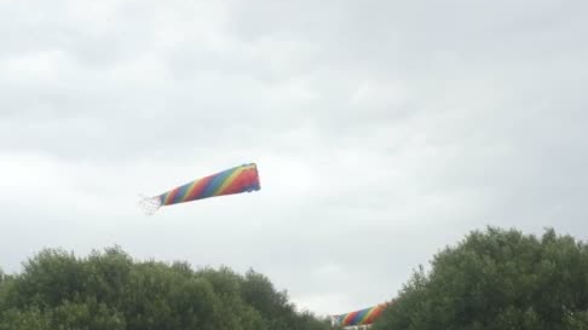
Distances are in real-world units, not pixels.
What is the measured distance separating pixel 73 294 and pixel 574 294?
25.5 metres

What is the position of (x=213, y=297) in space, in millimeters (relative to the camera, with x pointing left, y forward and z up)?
(4238, 39872, -7007)

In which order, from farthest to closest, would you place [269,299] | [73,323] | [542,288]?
[269,299], [542,288], [73,323]

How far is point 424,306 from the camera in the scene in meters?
43.5

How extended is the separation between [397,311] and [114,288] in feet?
62.4

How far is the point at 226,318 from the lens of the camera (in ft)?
132

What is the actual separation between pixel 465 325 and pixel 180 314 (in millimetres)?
14992

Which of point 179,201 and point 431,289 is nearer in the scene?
point 179,201

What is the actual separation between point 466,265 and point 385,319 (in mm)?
8651

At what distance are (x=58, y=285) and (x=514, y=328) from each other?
2282 cm

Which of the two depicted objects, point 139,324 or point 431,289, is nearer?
point 139,324

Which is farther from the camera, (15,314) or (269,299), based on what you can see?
(269,299)

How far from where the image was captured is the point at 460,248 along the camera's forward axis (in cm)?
4686

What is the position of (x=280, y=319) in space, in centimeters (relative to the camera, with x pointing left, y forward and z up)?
(108, 5885, -1201)

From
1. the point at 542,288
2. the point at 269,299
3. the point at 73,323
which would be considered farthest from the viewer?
the point at 269,299

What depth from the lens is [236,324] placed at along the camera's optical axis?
1600 inches

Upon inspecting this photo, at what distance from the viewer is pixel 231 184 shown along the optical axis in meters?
33.8

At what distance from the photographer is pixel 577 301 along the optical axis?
130ft

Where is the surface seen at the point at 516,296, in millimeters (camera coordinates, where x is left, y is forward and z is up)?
(-11636, 40198, -6918)

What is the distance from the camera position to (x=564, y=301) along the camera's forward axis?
39.4 m

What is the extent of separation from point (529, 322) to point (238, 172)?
16.7 metres

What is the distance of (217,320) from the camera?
38.9 m

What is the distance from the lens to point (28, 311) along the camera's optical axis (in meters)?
35.2
